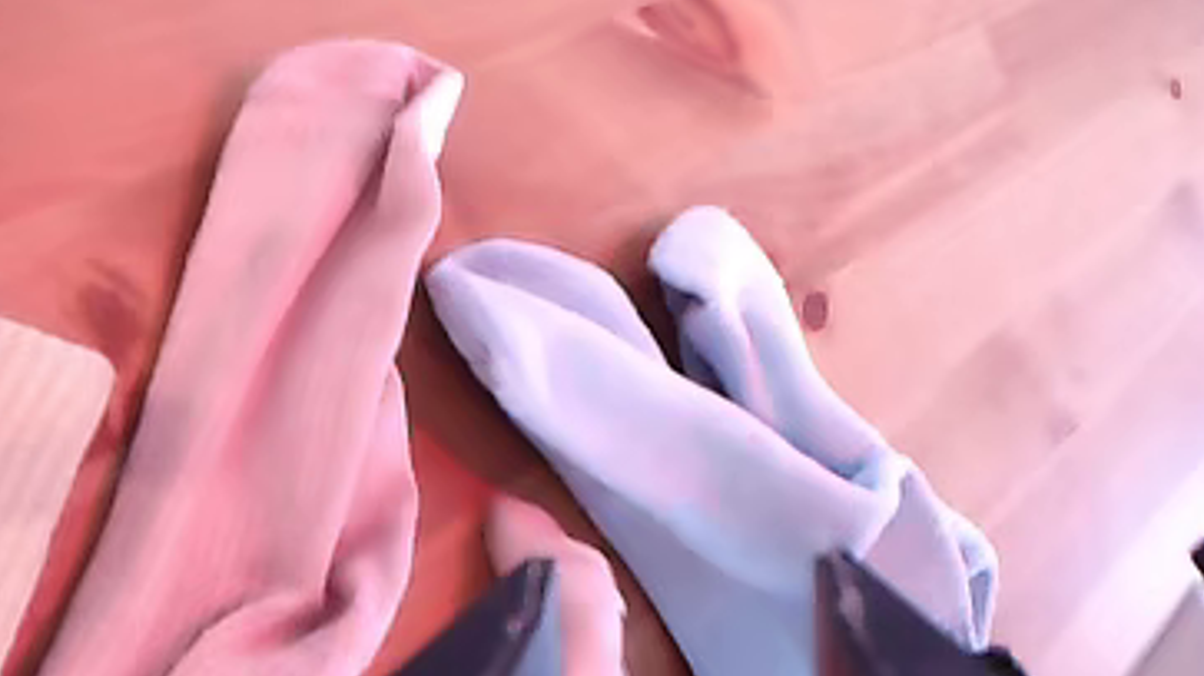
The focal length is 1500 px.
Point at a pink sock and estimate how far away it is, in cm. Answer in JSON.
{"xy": [240, 588], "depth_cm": 26.7}
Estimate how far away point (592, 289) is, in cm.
34.2
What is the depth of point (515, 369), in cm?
31.3
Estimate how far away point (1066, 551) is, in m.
0.494
